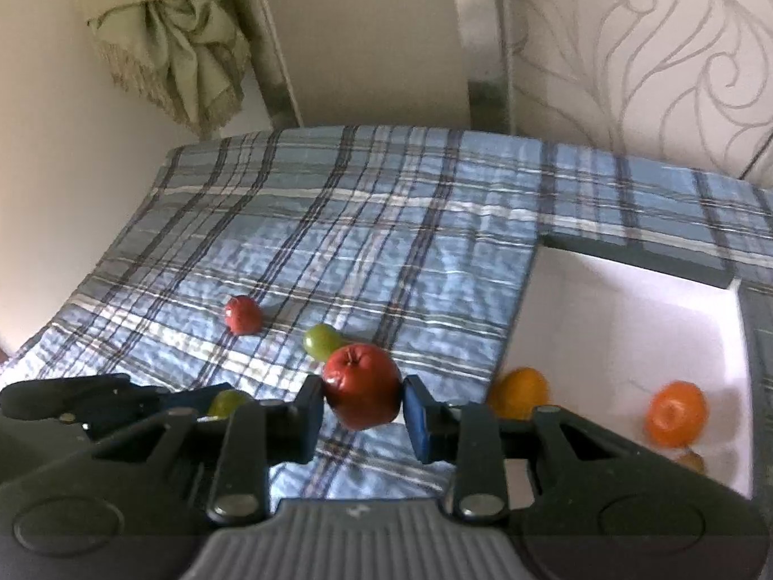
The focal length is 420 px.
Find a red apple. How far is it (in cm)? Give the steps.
Position in the image: (362, 394)
Opposite edges: (353, 343), (373, 427)
Size in the image = sqrt((373 - 353)^2 + (427 - 343)^2) = 86 px
Actual size ≈ 3.0 cm
Depth = focal length * actual size / size in the image = 420 * 3.0 / 86 = 14.7 cm
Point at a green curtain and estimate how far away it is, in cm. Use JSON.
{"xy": [174, 21], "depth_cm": 47.3}
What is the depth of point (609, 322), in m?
0.259
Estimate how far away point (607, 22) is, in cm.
38.8
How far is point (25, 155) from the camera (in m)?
0.429
